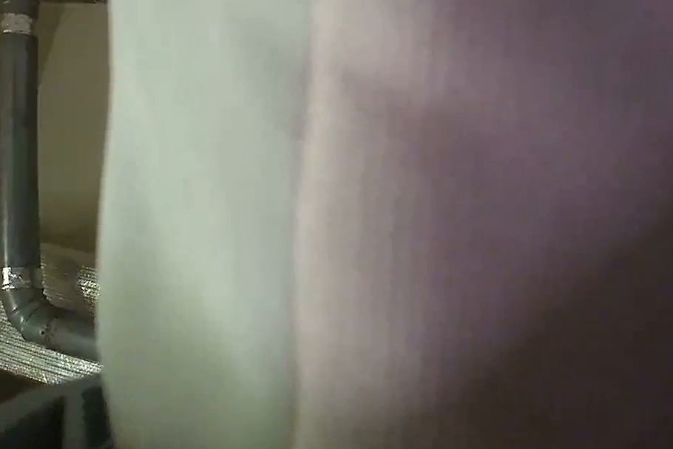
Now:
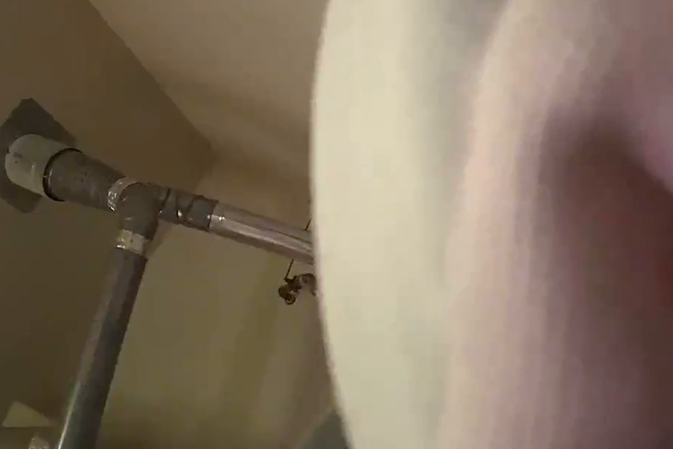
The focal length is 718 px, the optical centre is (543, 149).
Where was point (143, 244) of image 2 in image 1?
[29, 24]
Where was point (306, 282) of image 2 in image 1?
hidden
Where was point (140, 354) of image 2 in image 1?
[66, 147]
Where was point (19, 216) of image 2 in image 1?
out of view
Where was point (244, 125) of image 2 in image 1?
out of view
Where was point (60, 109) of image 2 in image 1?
out of view
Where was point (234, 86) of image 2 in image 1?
out of view
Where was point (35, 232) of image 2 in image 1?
out of view
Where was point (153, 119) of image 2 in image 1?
out of view
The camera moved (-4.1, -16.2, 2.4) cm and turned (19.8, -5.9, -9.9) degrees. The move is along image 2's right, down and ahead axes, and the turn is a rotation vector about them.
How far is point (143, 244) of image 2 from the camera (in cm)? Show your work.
Match in image 1: (29, 24)
Lens distortion: too large to triangulate
Depth ≈ 185.9 cm
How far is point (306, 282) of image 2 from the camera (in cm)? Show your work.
Match in image 1: hidden, so can't triangulate
Depth ≈ 245.6 cm
